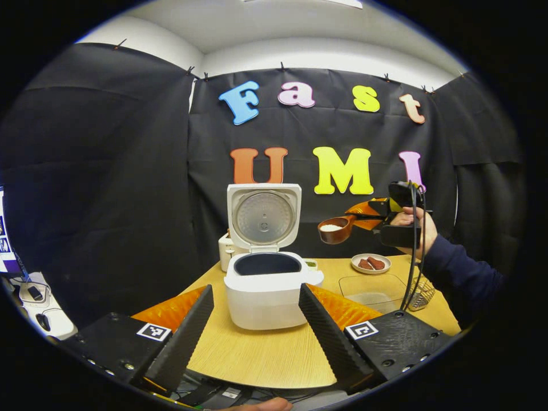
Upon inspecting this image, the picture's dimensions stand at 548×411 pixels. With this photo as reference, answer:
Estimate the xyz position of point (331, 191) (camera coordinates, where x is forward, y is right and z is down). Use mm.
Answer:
(933, 309, -85)

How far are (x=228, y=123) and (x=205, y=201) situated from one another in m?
0.546

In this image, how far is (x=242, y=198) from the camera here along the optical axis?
538 millimetres

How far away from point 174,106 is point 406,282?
1491 mm

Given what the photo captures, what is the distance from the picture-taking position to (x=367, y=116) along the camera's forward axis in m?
0.846

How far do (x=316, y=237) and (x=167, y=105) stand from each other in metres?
1.186

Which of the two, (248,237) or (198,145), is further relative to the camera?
(198,145)

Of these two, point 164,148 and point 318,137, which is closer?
point 164,148

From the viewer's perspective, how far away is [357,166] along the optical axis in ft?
2.942

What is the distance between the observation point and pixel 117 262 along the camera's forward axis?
54.7 cm

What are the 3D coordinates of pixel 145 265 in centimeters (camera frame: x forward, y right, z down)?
(68.4, -62.8, 33.7)

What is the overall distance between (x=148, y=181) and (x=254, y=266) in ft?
2.200

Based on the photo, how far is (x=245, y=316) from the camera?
322mm

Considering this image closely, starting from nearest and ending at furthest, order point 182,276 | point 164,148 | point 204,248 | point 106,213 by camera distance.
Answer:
point 106,213 < point 164,148 < point 182,276 < point 204,248

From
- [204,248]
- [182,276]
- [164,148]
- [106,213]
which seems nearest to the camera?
[106,213]

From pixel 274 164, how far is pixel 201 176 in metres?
0.421

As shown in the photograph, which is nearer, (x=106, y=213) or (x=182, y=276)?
(x=106, y=213)

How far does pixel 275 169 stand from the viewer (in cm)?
95.3

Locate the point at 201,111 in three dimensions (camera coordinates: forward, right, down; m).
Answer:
(0.930, -0.442, -0.677)

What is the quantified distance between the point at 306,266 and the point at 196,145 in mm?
940

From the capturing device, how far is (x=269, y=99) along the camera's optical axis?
91.9 centimetres

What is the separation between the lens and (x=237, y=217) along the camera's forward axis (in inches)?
21.84

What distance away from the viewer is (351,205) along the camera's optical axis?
3.019 ft
